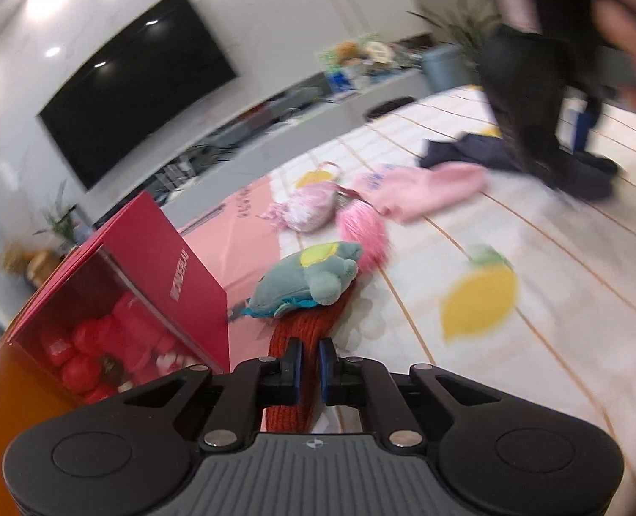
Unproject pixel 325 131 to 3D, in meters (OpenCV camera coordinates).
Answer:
(0.039, -0.647, 1.525)

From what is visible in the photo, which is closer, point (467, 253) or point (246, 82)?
point (467, 253)

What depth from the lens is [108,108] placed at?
135.2cm

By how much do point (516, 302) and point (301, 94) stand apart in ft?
5.919

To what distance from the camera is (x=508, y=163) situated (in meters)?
0.210

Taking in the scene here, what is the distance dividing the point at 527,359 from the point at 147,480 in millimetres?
138

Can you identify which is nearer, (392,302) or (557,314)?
(557,314)

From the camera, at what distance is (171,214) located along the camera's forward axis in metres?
1.604

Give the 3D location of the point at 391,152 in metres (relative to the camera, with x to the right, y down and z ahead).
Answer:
(0.085, -0.123, 0.346)

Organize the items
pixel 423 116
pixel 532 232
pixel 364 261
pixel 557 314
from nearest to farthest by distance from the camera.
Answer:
pixel 557 314, pixel 532 232, pixel 364 261, pixel 423 116

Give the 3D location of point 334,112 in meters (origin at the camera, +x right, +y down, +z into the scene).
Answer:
(0.086, -0.737, 1.482)

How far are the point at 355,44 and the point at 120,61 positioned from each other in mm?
1316

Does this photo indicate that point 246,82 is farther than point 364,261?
Yes

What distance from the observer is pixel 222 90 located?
60.49 inches

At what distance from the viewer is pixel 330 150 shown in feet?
1.439

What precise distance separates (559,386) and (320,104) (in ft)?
5.851

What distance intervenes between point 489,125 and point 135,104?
1774mm

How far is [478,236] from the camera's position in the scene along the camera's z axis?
17.9 centimetres

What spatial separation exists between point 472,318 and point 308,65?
71.09 inches

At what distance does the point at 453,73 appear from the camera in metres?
1.234

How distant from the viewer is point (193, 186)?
1555 mm

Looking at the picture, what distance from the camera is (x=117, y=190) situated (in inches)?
66.71

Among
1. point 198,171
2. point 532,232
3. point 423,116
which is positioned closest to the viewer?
point 532,232
